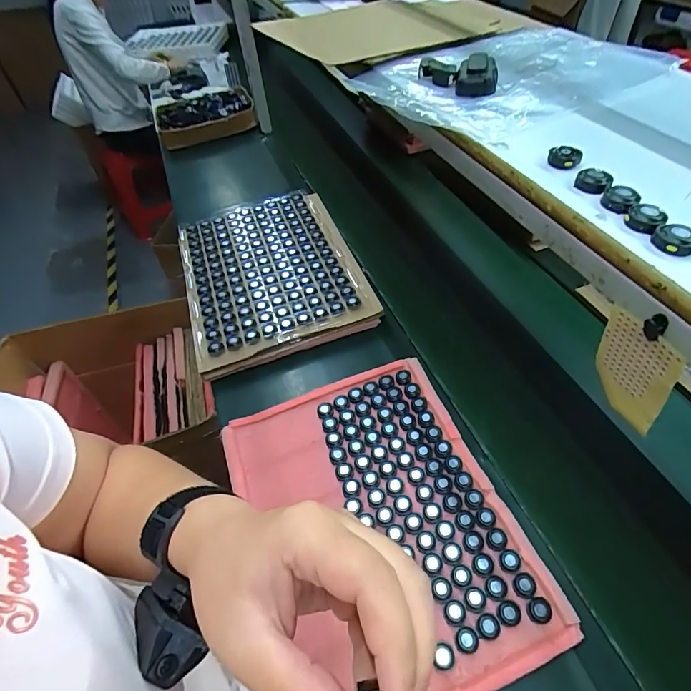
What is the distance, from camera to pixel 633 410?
370 mm

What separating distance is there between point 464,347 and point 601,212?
677 millimetres

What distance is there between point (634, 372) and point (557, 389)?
1.726ft

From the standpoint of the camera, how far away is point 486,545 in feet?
1.908

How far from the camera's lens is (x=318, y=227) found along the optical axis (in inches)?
42.92

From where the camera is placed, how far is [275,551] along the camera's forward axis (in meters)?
0.165

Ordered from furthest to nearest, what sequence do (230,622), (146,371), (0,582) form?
(146,371), (0,582), (230,622)

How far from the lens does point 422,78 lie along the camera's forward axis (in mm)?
619

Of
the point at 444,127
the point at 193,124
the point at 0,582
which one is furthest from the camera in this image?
the point at 193,124

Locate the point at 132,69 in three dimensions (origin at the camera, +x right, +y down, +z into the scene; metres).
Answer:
(-1.069, -1.392, 2.172)

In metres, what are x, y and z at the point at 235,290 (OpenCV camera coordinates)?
(-0.250, -0.124, 0.965)

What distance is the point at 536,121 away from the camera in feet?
1.570

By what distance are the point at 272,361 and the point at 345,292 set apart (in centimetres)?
21.7

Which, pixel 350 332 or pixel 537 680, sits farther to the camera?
pixel 350 332

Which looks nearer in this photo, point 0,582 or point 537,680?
point 0,582

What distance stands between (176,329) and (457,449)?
0.913 m

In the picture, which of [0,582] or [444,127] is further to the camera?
[444,127]

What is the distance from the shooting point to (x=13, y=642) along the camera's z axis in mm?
181

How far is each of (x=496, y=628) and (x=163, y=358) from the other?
105.9 cm

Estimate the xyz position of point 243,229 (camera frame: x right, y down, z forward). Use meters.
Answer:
(-0.268, -0.304, 1.117)

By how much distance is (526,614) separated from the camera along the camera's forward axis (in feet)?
1.720

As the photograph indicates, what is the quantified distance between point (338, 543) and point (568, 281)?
3.361ft

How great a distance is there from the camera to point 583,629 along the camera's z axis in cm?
52.0
